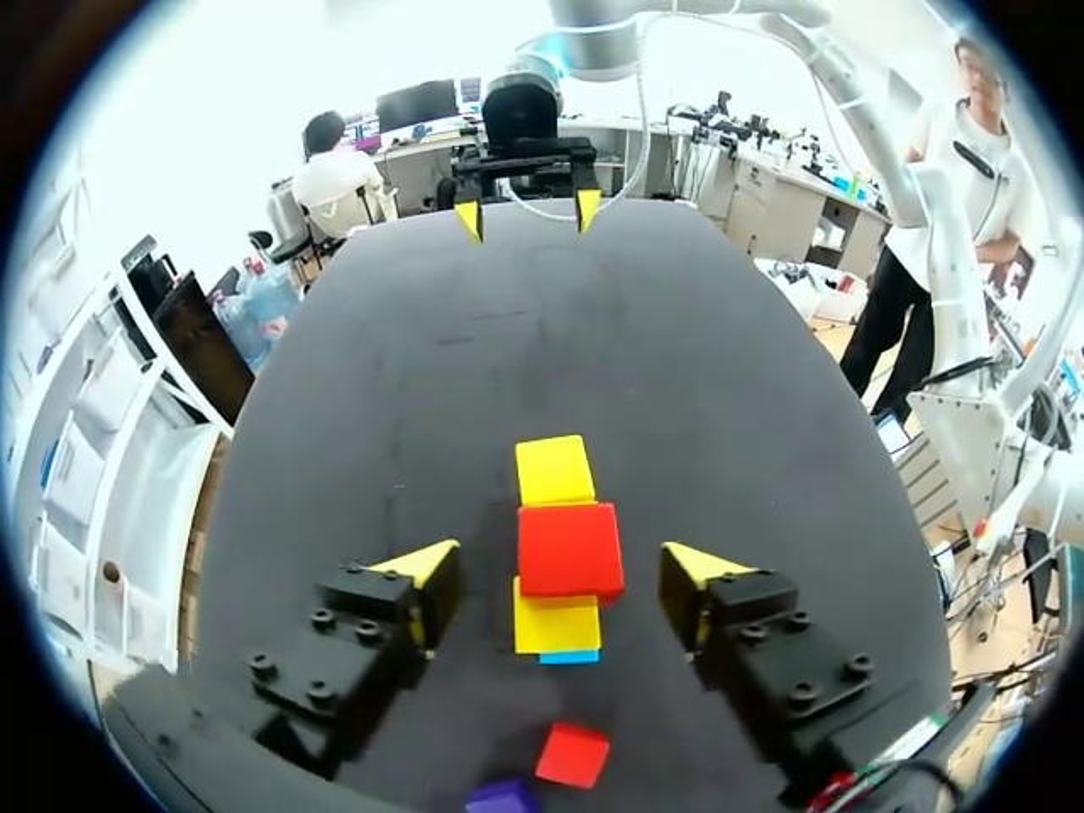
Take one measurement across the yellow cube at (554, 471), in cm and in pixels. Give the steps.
Physical size ~ 3.0 cm
Opposite edges: (519, 476), (588, 467)
Size in the image = sqrt((588 - 519)**2 + (476 - 467)**2) = 70 px
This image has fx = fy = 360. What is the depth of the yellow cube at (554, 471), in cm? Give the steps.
Depth = focal length * physical size / size in the image = 360 * 3.0 / 70 = 15.4 cm
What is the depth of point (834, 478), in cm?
23.9
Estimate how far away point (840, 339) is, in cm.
158.1
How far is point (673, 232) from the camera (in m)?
0.503
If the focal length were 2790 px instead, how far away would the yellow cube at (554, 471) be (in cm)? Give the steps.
Depth = focal length * physical size / size in the image = 2790 * 3.0 / 70 = 119.6 cm
